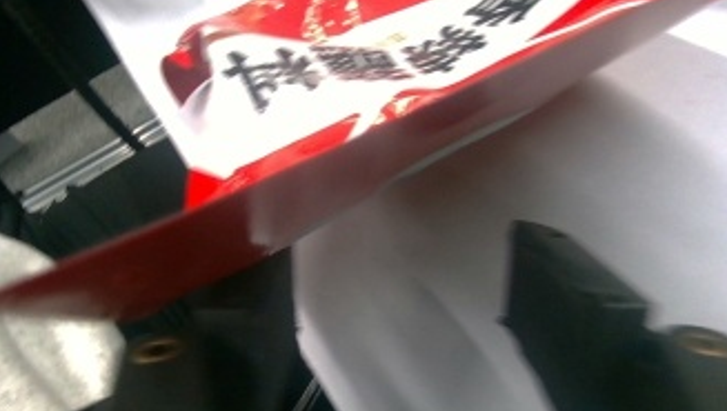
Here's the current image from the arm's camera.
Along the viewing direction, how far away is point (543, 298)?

8.3 centimeters

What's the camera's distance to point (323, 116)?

12.9 centimeters

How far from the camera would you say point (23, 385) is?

15.8 centimeters

